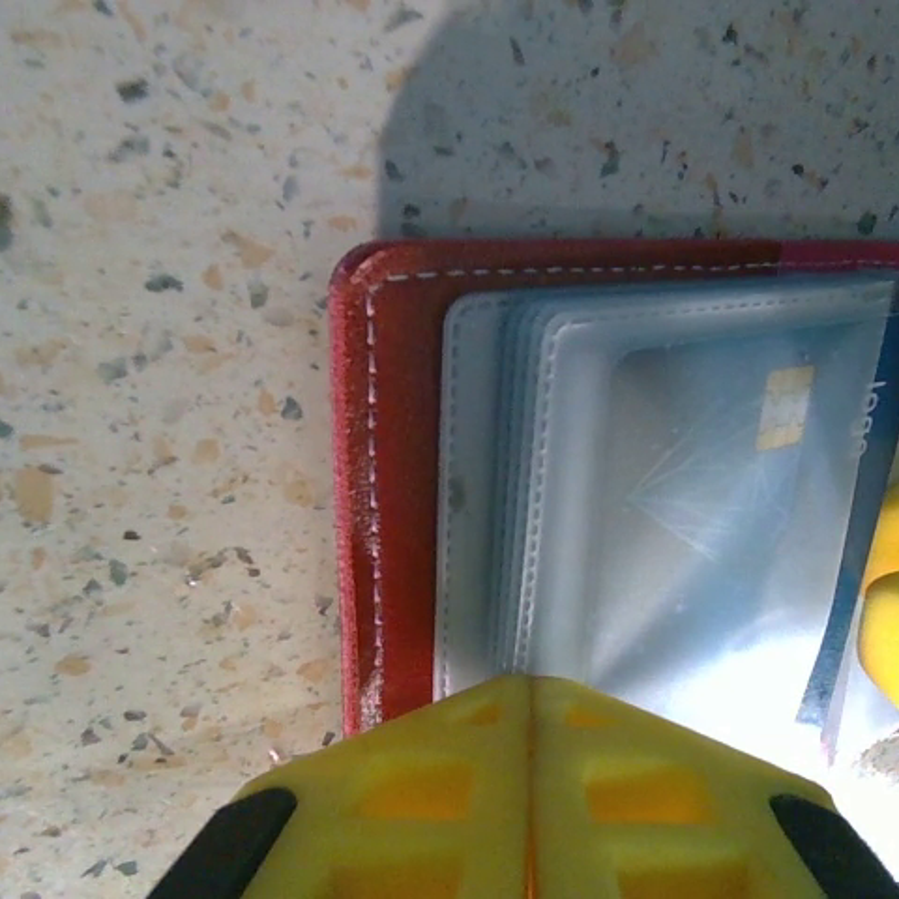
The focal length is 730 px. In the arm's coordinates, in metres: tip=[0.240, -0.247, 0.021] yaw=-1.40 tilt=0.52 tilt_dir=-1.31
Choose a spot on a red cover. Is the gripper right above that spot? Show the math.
Red cover: at (399, 467)
Going straight down, the gripper lands at: (487, 659)
Error right in the picture ≈ -0.013 m
Error up in the picture ≈ 0.036 m
Picture right, in the arm's axes = (cos(yaw), sin(yaw)) = (cos(-1.40), sin(-1.40)) = (0.170, -0.985)
Picture up, in the arm's axes = (-sin(yaw), cos(yaw)) = (0.985, 0.170)
Move = error right · picture right + error up · picture up = -0.013 · (0.170, -0.985) + 0.036 · (0.985, 0.170) = (0.033, 0.019) m
Target = tip + move = (0.240, -0.247) + (0.033, 0.019) = (0.273, -0.228) m
Length of the move = √(0.033² + 0.019²) = 0.038 m
Lined up (within 0.02 m)? 0.038 ≥ 0.02, so no
